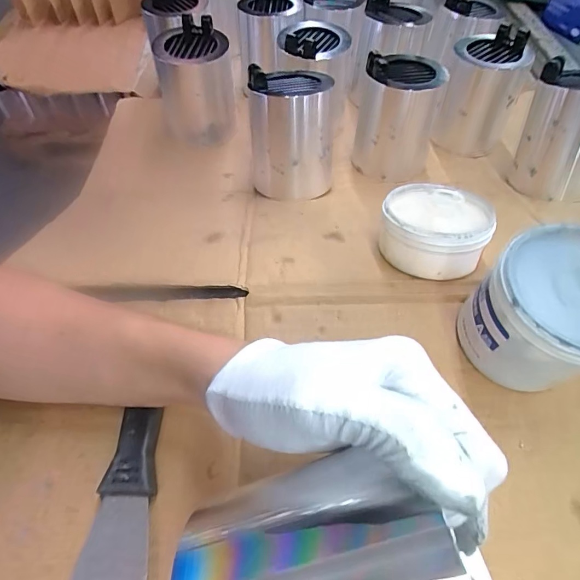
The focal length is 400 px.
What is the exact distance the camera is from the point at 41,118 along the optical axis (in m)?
1.57

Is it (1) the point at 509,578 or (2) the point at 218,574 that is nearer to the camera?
(2) the point at 218,574

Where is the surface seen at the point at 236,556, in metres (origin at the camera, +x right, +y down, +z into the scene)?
(-0.022, 0.111, 0.169)

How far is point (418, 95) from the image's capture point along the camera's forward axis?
41.4 cm

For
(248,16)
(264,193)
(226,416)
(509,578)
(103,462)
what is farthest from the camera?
(248,16)

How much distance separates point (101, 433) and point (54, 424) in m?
0.03

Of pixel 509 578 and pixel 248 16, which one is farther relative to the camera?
pixel 248 16

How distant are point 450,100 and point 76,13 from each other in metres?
1.93

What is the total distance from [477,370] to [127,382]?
23.2cm

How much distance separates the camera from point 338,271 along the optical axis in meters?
0.33

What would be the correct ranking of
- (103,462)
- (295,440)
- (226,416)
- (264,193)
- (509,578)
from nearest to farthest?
1. (295,440)
2. (226,416)
3. (509,578)
4. (103,462)
5. (264,193)

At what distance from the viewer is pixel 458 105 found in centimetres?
49.0

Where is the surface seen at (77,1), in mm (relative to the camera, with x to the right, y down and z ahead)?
(-893, -1213, 1704)

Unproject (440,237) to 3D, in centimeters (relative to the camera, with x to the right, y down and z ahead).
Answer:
(10.8, -3.7, 28.9)

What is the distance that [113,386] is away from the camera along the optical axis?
0.22m

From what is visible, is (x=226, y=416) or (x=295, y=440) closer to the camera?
(x=295, y=440)

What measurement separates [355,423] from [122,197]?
1.426ft

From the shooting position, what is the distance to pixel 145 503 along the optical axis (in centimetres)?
23.1

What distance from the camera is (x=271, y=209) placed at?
436 mm

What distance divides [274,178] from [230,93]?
0.461 ft

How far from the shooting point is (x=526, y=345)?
9.05 inches

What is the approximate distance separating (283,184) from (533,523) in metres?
0.36

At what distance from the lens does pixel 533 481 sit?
0.24 metres
